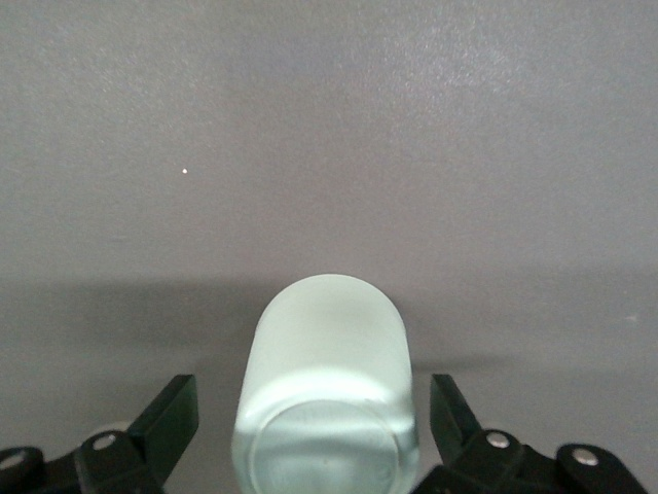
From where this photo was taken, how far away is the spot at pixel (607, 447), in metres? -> 0.207
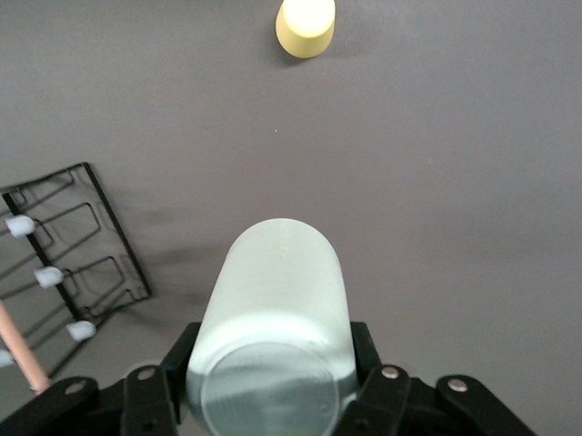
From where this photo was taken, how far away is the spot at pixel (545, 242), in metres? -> 0.556
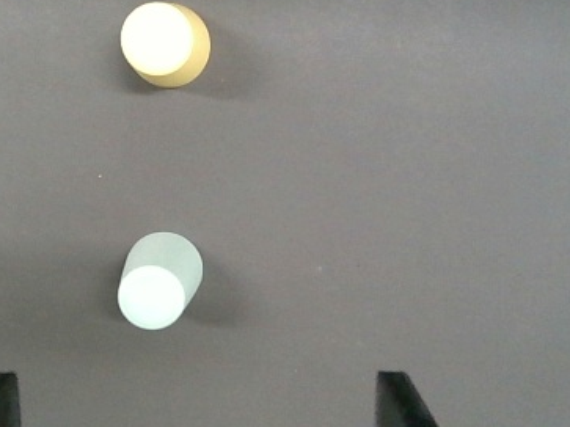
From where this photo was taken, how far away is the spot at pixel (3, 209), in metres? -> 0.566
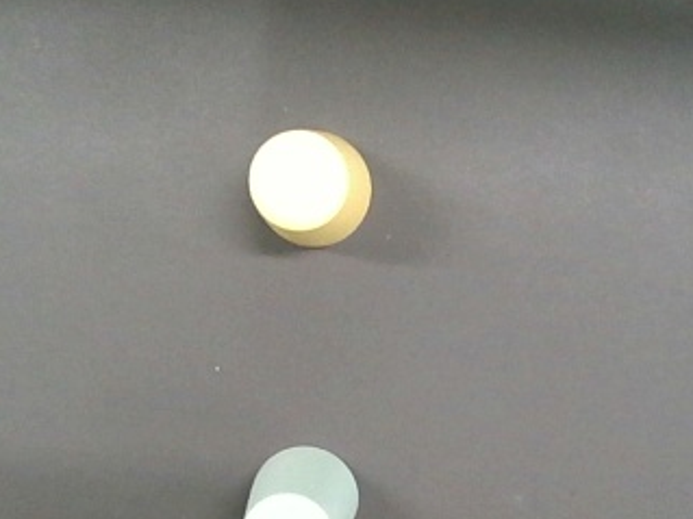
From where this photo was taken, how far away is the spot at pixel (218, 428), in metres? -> 0.583
